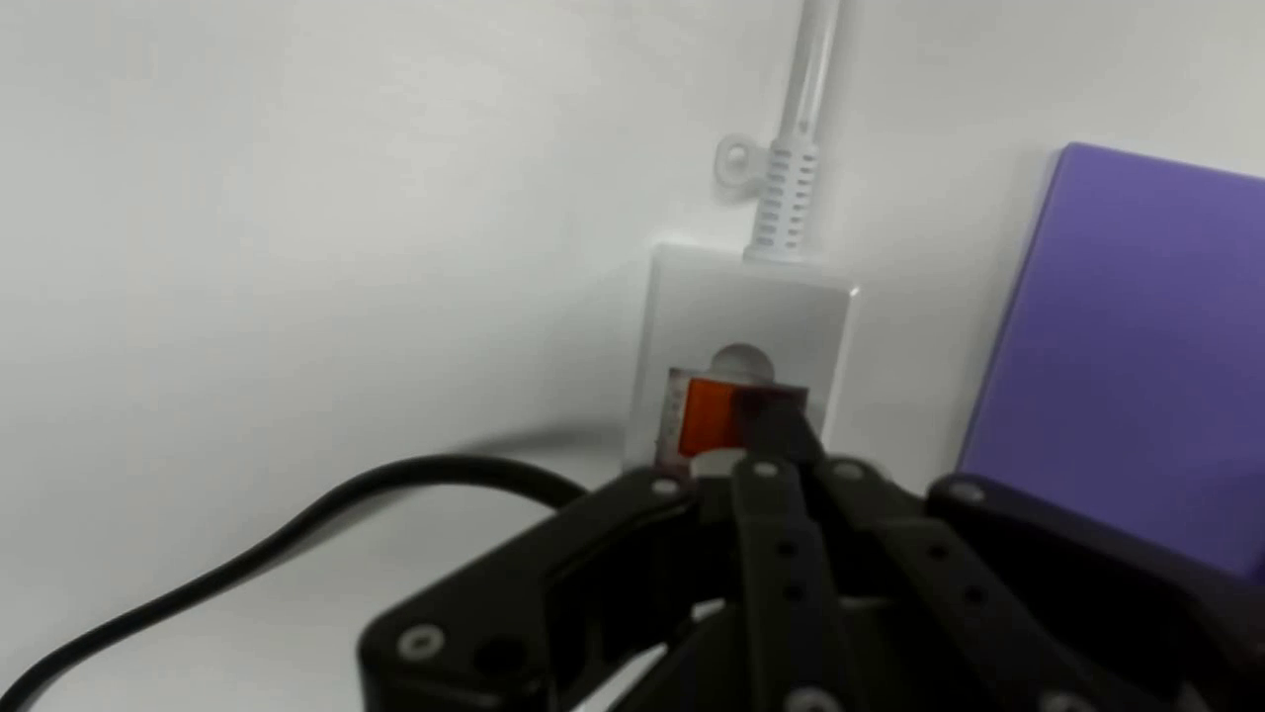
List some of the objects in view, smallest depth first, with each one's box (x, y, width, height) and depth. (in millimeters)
- white power strip: [625, 245, 234, 222], 177 mm
- black cable: [0, 456, 587, 256], 182 mm
- purple box: [960, 143, 305, 437], 207 mm

